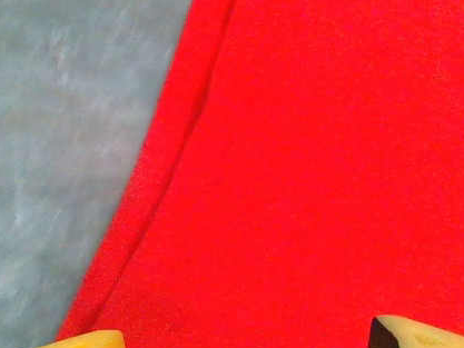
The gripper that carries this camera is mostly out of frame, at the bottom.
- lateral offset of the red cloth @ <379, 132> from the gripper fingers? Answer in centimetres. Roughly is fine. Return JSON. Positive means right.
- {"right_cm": 7}
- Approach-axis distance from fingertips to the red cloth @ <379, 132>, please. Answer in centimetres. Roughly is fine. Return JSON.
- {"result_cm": 16}
